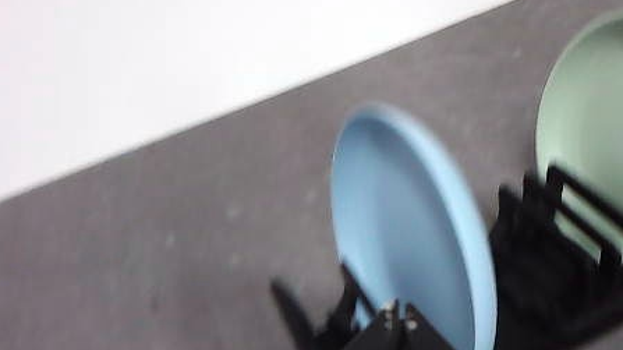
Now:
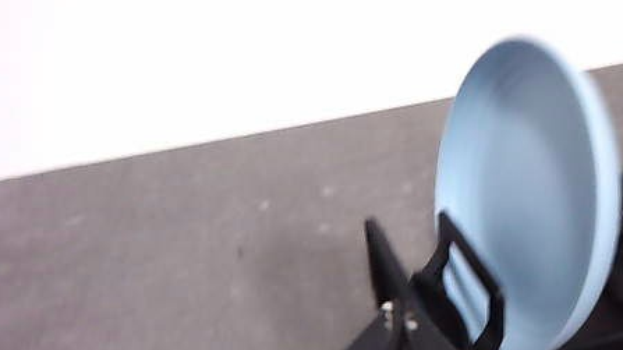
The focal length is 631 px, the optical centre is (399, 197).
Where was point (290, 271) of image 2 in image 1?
[208, 319]
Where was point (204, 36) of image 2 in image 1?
[66, 57]
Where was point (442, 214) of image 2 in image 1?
[342, 264]
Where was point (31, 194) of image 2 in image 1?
out of view
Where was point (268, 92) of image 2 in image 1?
[151, 100]
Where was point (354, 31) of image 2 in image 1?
[229, 20]
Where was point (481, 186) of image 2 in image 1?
[376, 226]
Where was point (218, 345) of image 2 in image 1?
out of view
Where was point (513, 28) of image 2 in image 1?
out of view
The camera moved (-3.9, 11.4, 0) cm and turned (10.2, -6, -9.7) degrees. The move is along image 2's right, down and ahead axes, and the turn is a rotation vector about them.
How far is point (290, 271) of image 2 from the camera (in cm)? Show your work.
In image 1: (208, 319)
Lens distortion: small
Without the rotation = (208, 319) rotated by (-10.2, 6, 9.7) degrees = (243, 405)
Shift in y = 405 − 271 = 134 px
Pixels from centre = 405 − 197 = 208 px
Depth = (focal length × move down − pixels from centre × move ahead) / shift = (631 × 11.4 − 208 × 0) / 134 = (7193.4 − 0) / 134 = 7193.4 / 134 = 53.7 cm
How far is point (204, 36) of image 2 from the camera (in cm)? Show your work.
In image 1: (66, 57)
Lens distortion: small
Without the rotation = (66, 57) rotated by (-10.2, 6, 9.7) degrees = (171, 130)
Shift in y = 130 − 36 = 94 px
Pixels from centre = 130 − 197 = -67 px
Depth = (focal length × move down − pixels from centre × move ahead) / shift = (631 × 11.4 − (-67) × 0) / 94 = (7193.4 − 0) / 94 = 7193.4 / 94 = 76.5 cm
